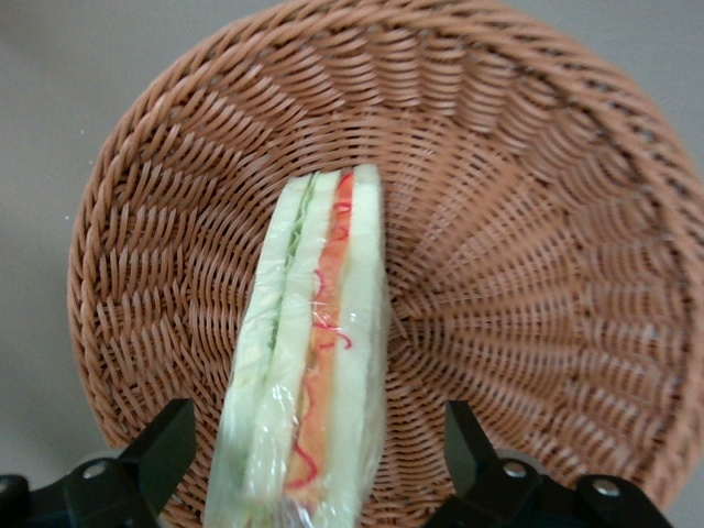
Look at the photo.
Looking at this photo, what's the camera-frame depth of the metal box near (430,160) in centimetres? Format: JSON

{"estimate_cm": null}

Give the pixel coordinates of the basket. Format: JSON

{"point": [527, 220]}

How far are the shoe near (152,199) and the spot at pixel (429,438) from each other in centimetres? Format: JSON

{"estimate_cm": null}

